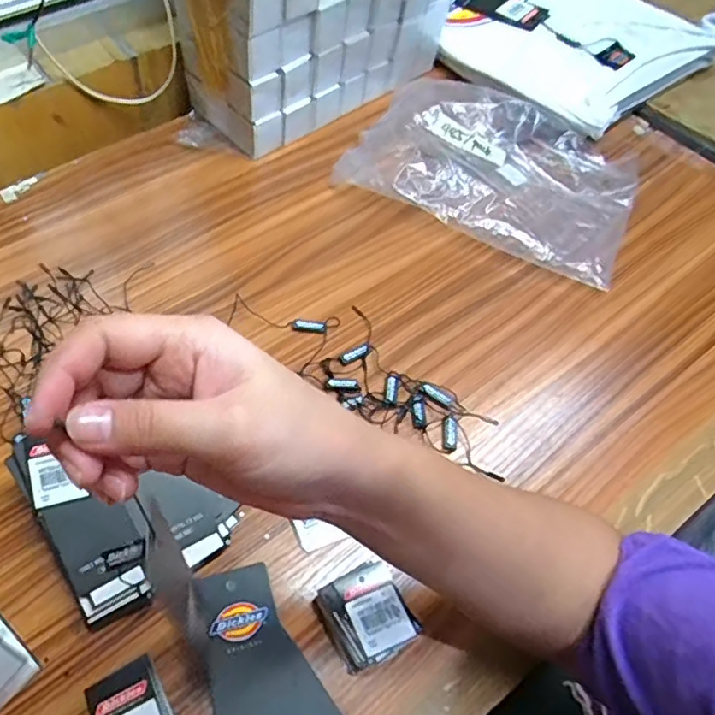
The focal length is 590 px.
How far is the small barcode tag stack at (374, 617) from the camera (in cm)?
38.2
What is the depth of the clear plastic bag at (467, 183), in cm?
61.2
